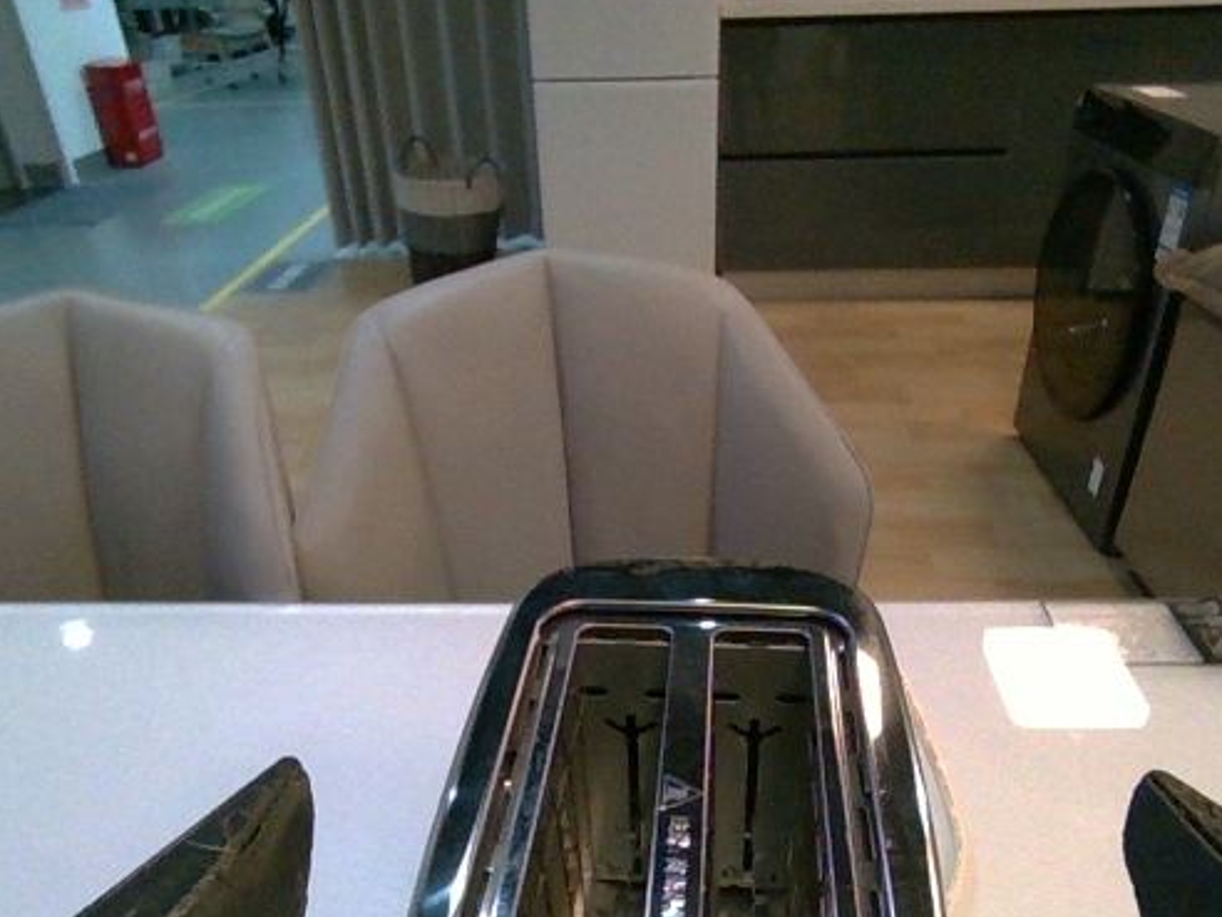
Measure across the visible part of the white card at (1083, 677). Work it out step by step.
Actual span: about 9.5 cm
Opposite edges: (992, 677), (1133, 677)
Apparent span = 1133 - 992 = 141 px
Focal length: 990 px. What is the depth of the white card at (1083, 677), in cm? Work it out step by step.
Distance from the camera = focal length * actual span / apparent span = 990 * 9.5 / 141 = 66.7 cm
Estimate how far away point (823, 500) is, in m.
0.86
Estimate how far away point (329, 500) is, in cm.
79.1
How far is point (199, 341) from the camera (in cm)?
81.5
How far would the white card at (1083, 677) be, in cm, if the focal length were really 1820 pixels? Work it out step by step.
Distance from the camera = focal length * actual span / apparent span = 1820 * 9.5 / 141 = 122.6 cm
